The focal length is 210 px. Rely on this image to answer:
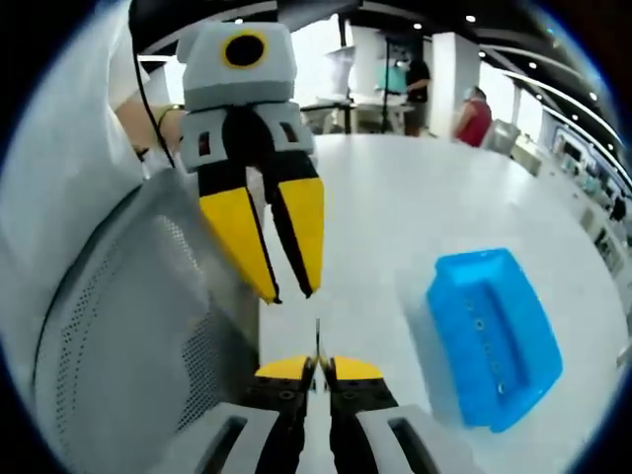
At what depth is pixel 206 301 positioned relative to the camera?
0.20 m

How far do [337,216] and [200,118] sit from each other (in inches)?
9.31

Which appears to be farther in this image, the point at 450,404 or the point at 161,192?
the point at 161,192

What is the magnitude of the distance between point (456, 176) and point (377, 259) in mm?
382

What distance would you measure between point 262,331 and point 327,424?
107 mm

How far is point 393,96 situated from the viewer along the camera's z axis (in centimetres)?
161.0

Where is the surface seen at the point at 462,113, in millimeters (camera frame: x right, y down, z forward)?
(1123, -1098, 1058)

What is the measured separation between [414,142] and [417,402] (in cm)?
73.3

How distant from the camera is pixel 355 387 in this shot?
7.0 cm

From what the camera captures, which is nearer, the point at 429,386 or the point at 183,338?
the point at 429,386

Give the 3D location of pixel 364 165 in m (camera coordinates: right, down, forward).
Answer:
(0.106, -0.201, 0.439)

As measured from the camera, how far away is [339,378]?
7.8 centimetres

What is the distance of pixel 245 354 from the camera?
0.624 feet

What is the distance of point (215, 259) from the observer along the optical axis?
224 millimetres

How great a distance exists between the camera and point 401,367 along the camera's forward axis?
0.16 meters

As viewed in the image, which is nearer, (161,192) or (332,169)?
(161,192)

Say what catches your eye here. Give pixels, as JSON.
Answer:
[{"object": "chair", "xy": [129, 337]}]

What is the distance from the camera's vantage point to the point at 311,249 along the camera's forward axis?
9.4 cm
